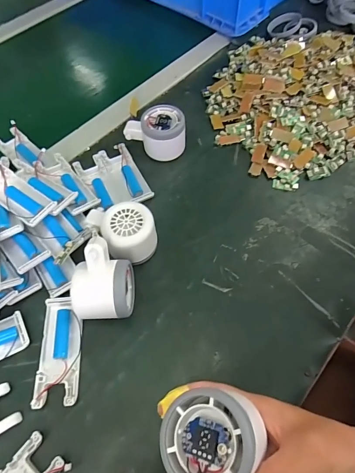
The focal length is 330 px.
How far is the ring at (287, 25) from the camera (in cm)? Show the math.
Endpoints: (266, 30), (302, 17)
True size ≈ 7.1 cm
Size in the image = √((302 − 266)² + (30 − 17)²) = 38 px
Depth = focal length × true size / size in the image = 330 × 7.1 / 38 = 61.7 cm
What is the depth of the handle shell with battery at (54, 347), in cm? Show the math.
Endpoints: (56, 298), (39, 409)
True size ≈ 11.4 cm
Size in the image = √((56 − 39)² + (409 − 298)²) = 112 px
Depth = focal length × true size / size in the image = 330 × 11.4 / 112 = 33.6 cm
